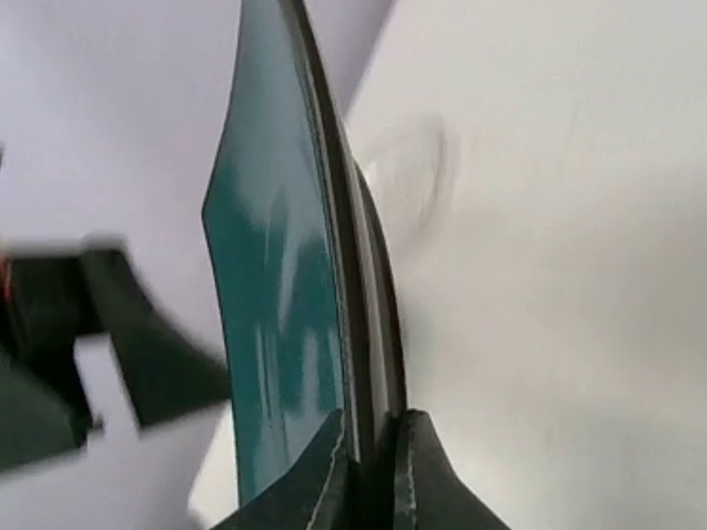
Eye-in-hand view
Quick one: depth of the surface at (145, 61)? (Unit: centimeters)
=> Somewhere near 77.9 centimeters.
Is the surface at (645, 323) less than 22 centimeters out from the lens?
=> nope
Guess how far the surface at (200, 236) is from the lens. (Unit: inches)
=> Estimated at 32.1 inches.
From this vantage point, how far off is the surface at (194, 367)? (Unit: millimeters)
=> Approximately 324 millimeters.
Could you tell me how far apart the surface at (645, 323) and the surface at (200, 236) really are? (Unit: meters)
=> Straight line: 0.530 meters.
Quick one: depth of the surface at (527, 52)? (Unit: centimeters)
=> I'd say 59.9 centimeters.
